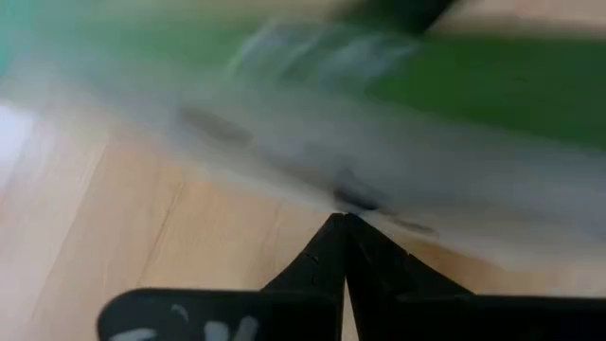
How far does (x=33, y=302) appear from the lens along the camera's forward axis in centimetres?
14.6

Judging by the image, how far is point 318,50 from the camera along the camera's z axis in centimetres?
13.4

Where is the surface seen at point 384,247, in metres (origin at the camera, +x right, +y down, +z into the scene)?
(0.020, 0.018, 0.076)

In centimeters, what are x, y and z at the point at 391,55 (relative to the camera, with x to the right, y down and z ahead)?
(3.7, -5.1, 13.1)

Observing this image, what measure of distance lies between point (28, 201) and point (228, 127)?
113mm

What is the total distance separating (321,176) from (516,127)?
0.251 feet

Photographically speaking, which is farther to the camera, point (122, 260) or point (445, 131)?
point (122, 260)

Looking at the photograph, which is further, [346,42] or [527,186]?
[346,42]

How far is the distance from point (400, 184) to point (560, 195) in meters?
0.056

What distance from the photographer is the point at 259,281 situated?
12.7cm

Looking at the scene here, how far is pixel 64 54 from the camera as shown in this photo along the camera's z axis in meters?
0.162

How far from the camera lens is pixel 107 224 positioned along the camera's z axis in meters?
0.145

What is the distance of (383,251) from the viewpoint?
0.074 metres

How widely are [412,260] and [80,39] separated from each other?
0.192m

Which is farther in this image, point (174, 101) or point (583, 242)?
point (174, 101)

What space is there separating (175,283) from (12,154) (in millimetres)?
119

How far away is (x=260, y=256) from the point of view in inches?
5.05

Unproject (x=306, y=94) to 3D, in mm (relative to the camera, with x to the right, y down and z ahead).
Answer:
(0, -35, 133)

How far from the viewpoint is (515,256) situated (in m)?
0.112

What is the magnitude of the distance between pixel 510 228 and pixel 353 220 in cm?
6.3

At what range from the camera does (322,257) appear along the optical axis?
0.233 feet
